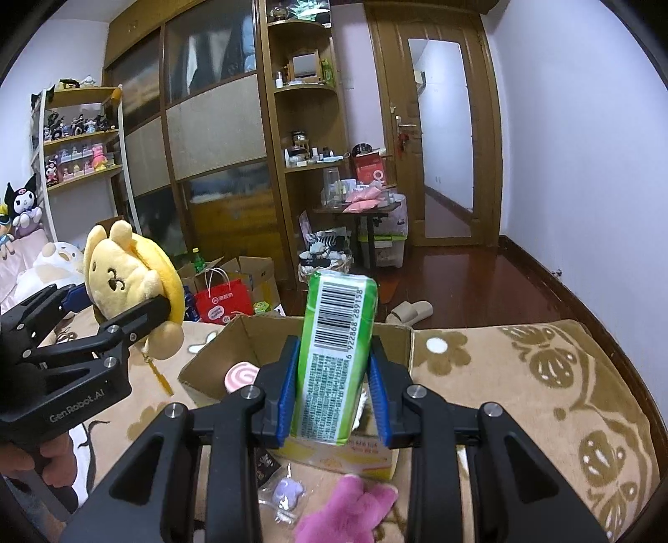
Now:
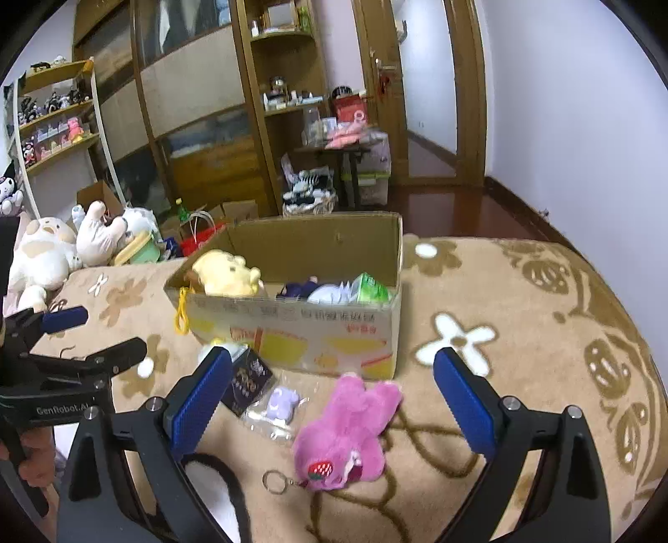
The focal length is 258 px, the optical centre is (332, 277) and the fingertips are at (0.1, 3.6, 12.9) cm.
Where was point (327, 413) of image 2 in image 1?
[328, 511]
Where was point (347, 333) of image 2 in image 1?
[351, 450]
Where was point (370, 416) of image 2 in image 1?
[366, 516]
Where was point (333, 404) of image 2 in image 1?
[335, 503]
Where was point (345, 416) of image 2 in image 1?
[344, 516]
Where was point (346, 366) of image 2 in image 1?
[349, 469]
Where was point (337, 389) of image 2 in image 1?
[338, 489]
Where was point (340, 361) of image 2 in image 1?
[344, 465]
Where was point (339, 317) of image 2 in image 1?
[345, 441]
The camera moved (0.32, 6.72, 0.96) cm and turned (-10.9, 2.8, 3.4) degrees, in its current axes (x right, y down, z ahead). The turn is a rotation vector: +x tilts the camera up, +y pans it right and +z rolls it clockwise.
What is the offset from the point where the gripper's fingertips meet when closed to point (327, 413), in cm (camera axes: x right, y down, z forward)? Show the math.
In image 1: (328, 511)
Lens distortion: too large to triangulate
Depth by eye ≈ 19.2 cm
Right of the camera ≈ -0.4 cm
Down from the camera ≈ 11.2 cm
From the fingertips = (right, down, depth) - fingertips = (-0.4, 11.2, 19.2) - (0.1, 3.6, 12.9) = (-0.5, 7.6, 6.3) cm
Between the fingers? no
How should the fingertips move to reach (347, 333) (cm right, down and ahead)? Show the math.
In image 1: (351, 450)
Lens distortion: too large to triangulate
Depth by eye ≈ 20.1 cm
Right of the camera = (x - centre x) × depth / focal length = (347 - 332) × 20.1 / 258 = 1.2 cm
Down from the camera = (y - centre y) × depth / focal length = (333 - 277) × 20.1 / 258 = 4.4 cm
From the fingertips = (right, down, depth) - fingertips = (1.2, 4.4, 20.1) - (0.1, 3.6, 12.9) = (1.1, 0.8, 7.2) cm
Between the fingers? no
